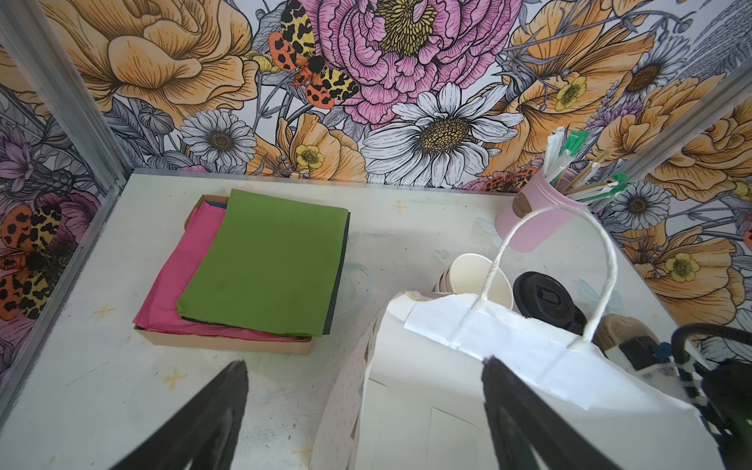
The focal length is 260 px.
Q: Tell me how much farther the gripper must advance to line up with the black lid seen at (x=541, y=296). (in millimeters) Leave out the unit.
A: 232
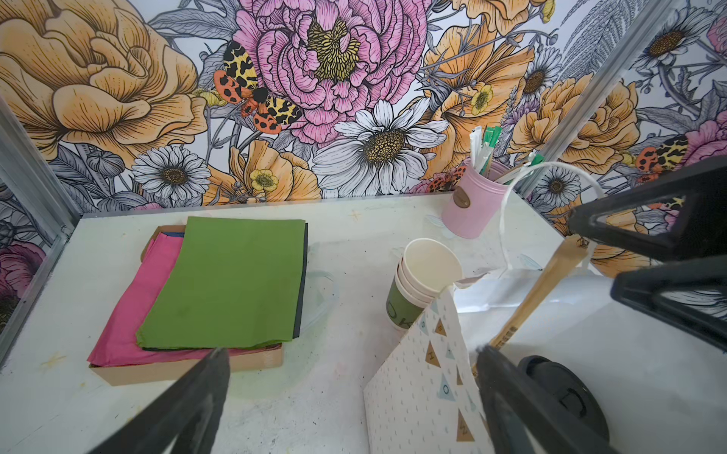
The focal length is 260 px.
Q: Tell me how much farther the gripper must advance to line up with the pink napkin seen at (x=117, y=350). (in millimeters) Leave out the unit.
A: 146
